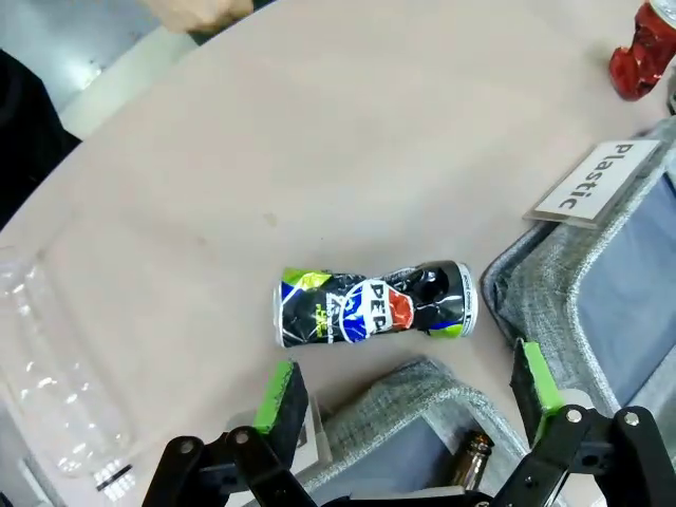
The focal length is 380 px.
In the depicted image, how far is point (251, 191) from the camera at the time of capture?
298 mm

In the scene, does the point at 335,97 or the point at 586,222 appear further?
the point at 335,97

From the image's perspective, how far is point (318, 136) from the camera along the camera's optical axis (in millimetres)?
301

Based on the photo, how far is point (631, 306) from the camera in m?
0.28

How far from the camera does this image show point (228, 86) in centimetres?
30.6

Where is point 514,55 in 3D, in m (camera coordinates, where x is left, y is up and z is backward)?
(-0.172, 0.198, -0.309)

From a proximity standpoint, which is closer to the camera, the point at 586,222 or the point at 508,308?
the point at 586,222

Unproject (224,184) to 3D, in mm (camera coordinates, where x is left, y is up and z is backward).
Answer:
(92, 61, -298)

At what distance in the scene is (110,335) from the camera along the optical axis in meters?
0.29

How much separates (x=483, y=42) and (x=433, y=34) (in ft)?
0.16

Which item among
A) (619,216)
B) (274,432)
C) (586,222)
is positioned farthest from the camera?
(586,222)

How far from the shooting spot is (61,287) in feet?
0.95

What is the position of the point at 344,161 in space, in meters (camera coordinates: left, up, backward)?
(-0.006, 0.078, -0.300)

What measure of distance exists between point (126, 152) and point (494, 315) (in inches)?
13.56

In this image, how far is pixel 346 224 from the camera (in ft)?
0.97

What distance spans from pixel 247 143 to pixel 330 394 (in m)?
0.21

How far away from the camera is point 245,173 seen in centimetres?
29.9

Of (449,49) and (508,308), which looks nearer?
(508,308)

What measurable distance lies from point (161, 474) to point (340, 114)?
287 millimetres

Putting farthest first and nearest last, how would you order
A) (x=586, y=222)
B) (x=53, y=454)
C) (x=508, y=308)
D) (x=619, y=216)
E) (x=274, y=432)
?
(x=53, y=454) > (x=508, y=308) > (x=586, y=222) > (x=619, y=216) > (x=274, y=432)

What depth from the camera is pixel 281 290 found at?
236 mm

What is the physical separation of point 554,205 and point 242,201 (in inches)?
9.96

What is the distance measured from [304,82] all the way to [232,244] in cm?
15.1
